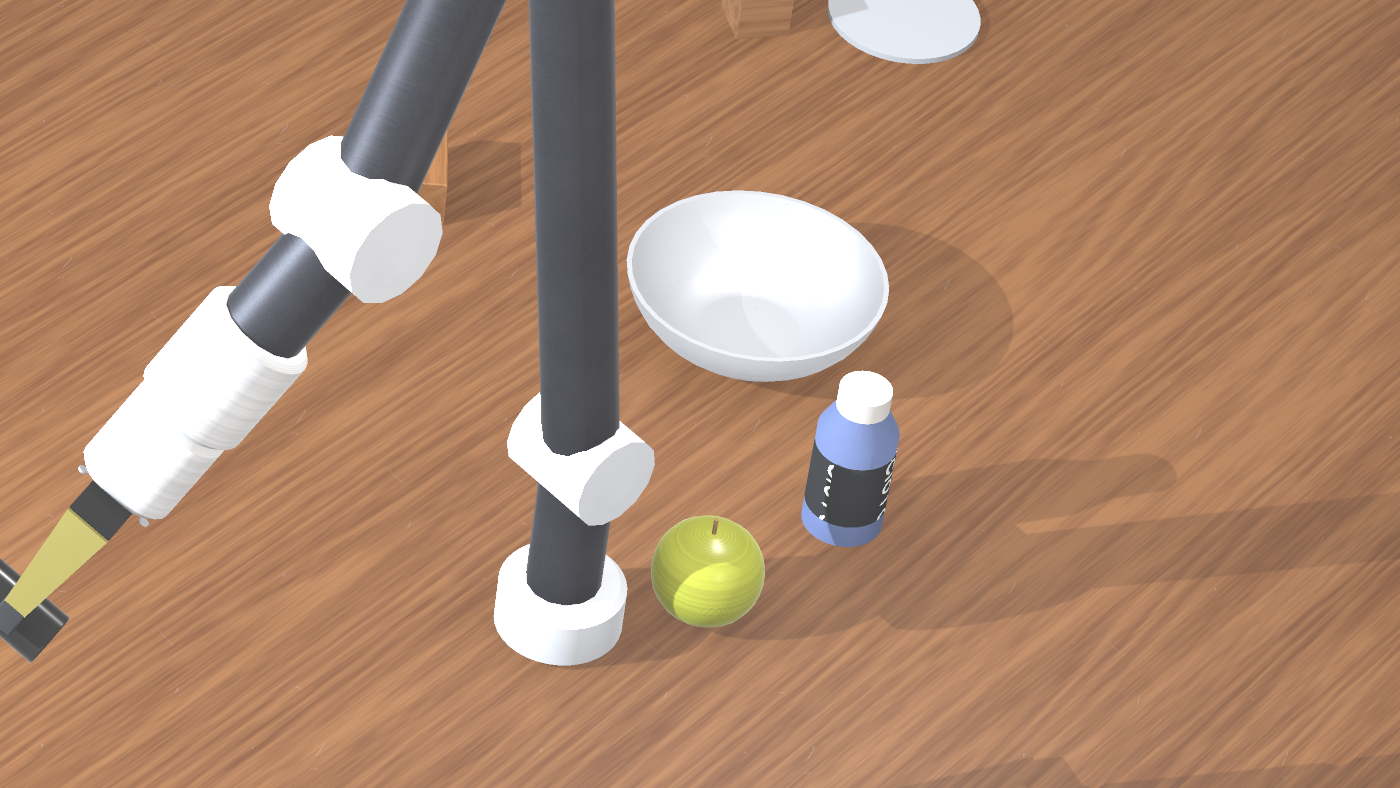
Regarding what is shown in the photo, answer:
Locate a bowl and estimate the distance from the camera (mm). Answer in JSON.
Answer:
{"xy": [756, 284], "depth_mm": 2790}

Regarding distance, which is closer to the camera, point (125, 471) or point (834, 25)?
point (125, 471)

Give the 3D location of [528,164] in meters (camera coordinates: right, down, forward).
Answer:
(-0.105, -0.140, 2.858)

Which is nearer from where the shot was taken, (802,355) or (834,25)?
(802,355)

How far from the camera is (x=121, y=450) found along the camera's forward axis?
7.042ft

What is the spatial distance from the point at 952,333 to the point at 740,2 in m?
0.303

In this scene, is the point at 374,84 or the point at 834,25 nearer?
the point at 374,84

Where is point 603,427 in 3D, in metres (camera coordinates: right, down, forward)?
(-0.050, 0.017, 2.437)

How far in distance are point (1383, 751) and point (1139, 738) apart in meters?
0.136

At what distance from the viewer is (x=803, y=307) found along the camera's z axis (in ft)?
9.117

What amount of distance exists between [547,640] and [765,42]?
596 millimetres

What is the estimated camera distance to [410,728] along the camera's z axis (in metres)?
2.487

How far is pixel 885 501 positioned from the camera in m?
2.629

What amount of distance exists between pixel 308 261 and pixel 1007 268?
2.693 ft

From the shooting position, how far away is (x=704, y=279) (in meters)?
2.783

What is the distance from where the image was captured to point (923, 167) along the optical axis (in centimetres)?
290.2

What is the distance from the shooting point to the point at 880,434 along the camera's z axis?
8.495 feet

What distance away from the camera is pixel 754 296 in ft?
9.129
